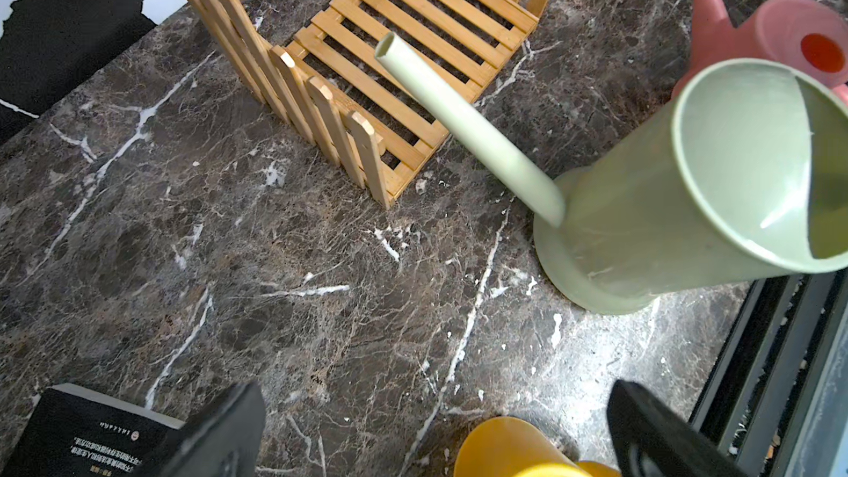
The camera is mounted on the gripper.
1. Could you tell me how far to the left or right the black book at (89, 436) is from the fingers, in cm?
Left: 28.6 centimeters.
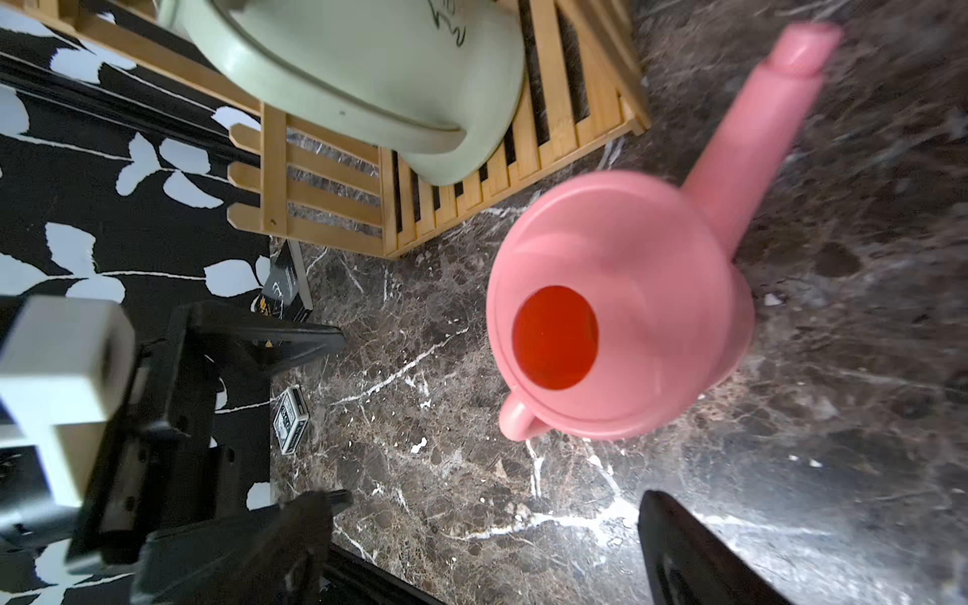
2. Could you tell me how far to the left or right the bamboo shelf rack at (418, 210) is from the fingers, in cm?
Left: 7.0 centimeters.
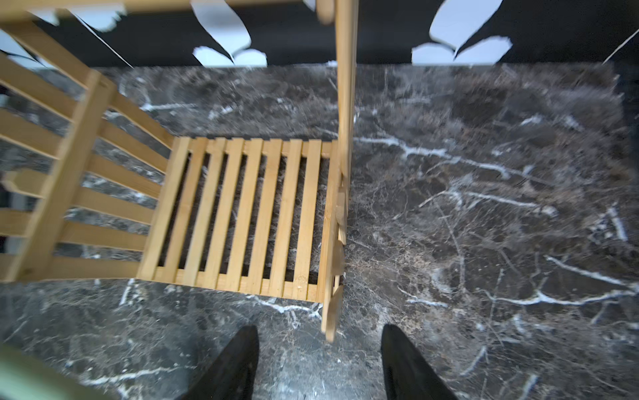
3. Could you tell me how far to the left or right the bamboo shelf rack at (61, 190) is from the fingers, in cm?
Left: 25.6 centimeters.
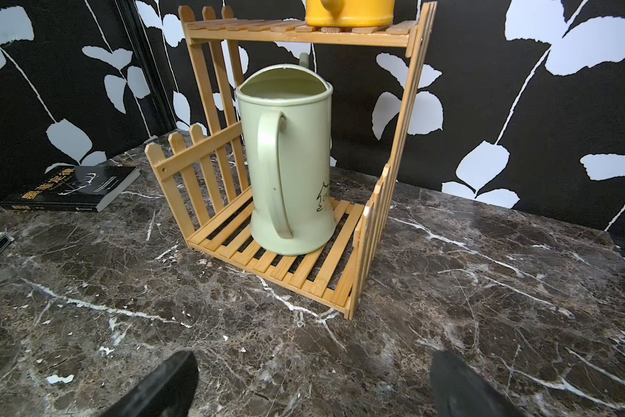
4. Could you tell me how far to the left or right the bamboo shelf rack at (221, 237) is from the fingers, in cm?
Left: 15.0 centimeters.
